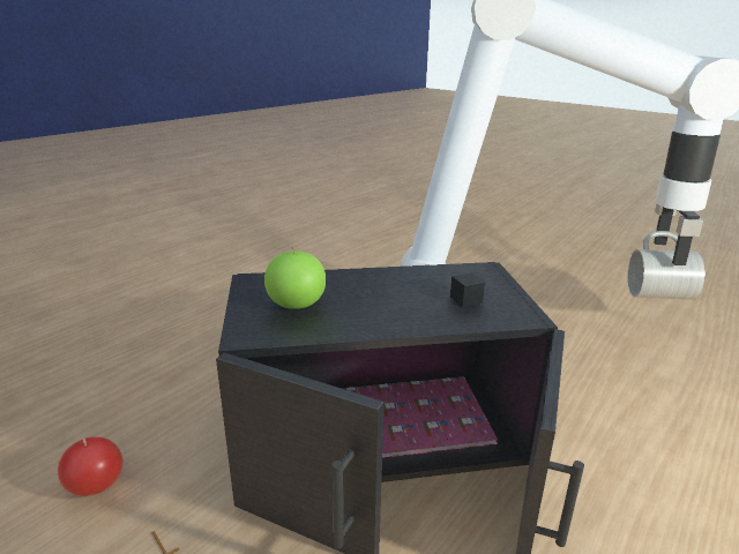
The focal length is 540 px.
Question: Determine whether the cube at <467, 290> or the point at <456, 399> is closer to the camera.
A: the point at <456, 399>
B: the cube at <467, 290>
Answer: B

Question: Could you check if the mug at <664, 272> is closer to the camera than 600mm?
A: No
B: Yes
Answer: A

Question: Please report the distance between the lens and the book at <430, 417>.
A: 1519mm
B: 464mm
C: 839mm
D: 2748mm
Answer: C

Question: Which is closer to where the photo was taken from, the point at <318, 481> or the point at <358, 259>?
A: the point at <318, 481>
B: the point at <358, 259>
Answer: A

Question: For this photo, is the point at <596, 285> or the point at <621, 399> closer to the camera?
A: the point at <596, 285>
B: the point at <621, 399>
Answer: B

Question: Between the point at <184, 245> and the point at <57, 432>, what's closest to the camera?
A: the point at <184, 245>
B: the point at <57, 432>
Answer: B

Question: Distance, the cube at <467, 290> to the book at <430, 417>?
A: 870mm
B: 237mm
C: 454mm
D: 124mm
Answer: B

